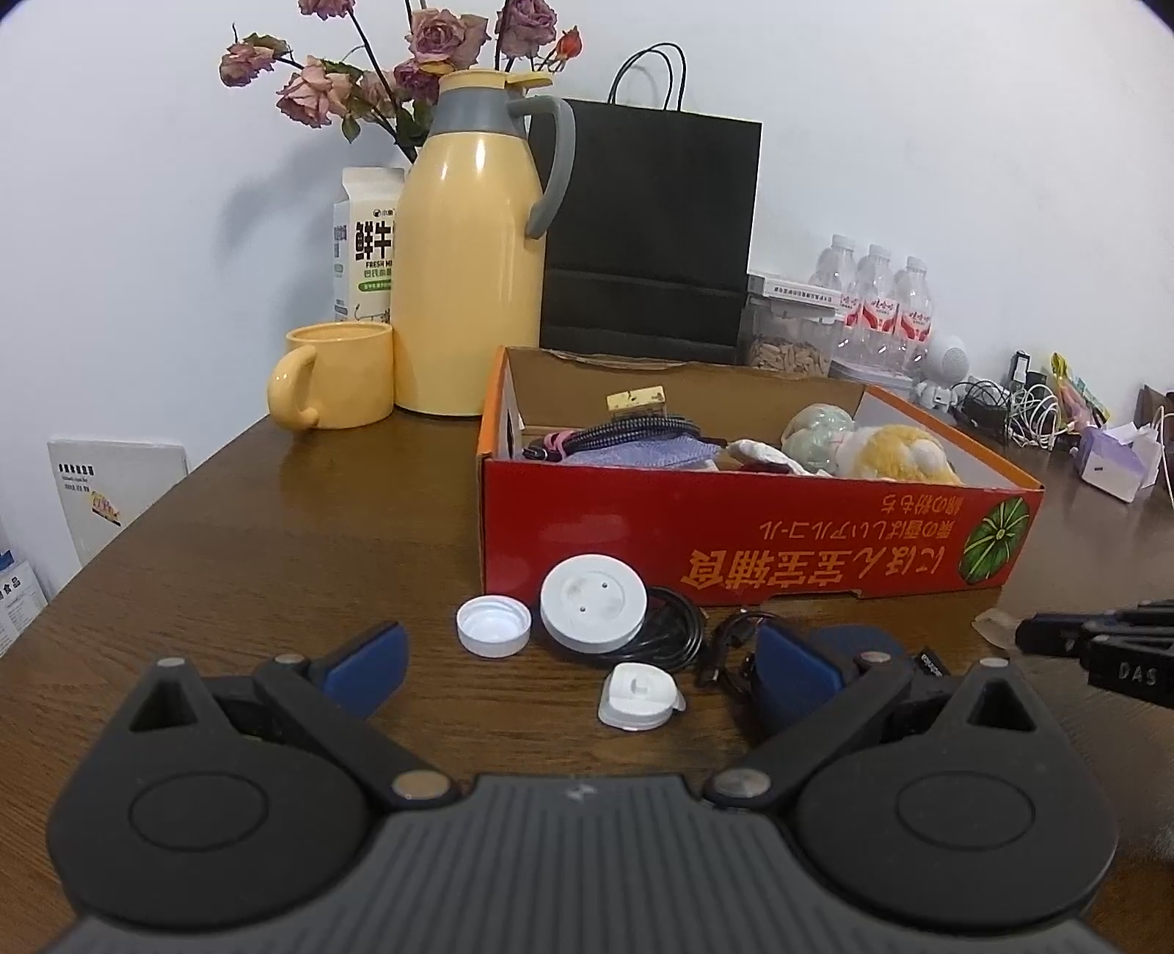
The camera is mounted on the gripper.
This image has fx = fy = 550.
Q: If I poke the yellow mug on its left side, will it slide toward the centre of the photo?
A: Yes.
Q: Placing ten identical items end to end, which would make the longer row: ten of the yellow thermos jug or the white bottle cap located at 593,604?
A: The yellow thermos jug.
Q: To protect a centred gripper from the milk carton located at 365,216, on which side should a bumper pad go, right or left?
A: Left.
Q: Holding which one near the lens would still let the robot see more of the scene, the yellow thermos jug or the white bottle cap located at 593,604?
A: The white bottle cap.
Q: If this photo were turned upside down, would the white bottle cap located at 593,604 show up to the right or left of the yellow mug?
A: Left.
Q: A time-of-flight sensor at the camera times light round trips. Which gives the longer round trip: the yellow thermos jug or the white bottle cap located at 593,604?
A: The yellow thermos jug.
